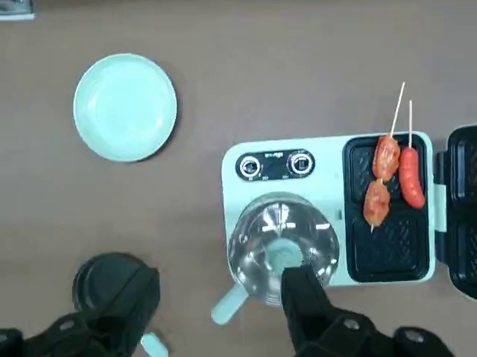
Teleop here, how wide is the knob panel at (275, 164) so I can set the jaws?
49 millimetres.
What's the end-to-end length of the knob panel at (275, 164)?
134 millimetres.
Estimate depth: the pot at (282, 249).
386 millimetres.
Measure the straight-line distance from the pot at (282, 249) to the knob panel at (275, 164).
159 millimetres.
